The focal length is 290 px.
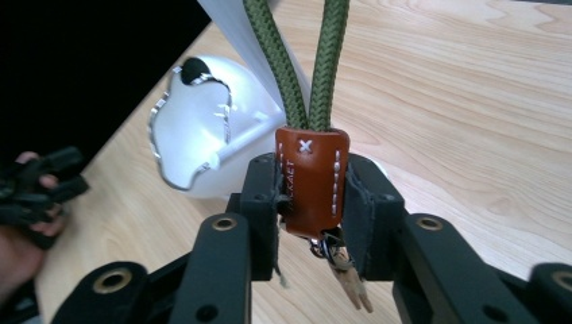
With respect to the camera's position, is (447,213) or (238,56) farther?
(238,56)

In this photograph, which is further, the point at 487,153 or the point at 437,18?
the point at 437,18

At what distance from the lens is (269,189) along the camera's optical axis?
3.16 inches

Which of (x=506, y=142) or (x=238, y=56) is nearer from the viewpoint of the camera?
(x=506, y=142)

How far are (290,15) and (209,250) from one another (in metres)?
0.43

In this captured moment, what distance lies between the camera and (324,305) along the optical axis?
232 mm

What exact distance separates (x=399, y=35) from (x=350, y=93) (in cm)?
8.6

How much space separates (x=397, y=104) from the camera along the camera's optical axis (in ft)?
0.93

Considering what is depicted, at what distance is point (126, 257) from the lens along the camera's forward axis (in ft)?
1.17

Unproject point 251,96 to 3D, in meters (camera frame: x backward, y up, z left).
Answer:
(-0.243, 0.054, 0.028)

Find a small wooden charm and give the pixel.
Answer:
(351, 285)

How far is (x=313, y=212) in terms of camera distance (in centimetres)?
9.3

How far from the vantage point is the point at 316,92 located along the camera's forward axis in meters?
0.09

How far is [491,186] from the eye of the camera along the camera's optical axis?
217mm

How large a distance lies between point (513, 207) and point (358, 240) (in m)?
0.19

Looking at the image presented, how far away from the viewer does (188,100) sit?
31.6 centimetres

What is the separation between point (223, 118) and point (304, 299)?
0.20 m

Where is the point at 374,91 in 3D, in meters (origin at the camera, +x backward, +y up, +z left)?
(-0.303, 0.073, -0.092)
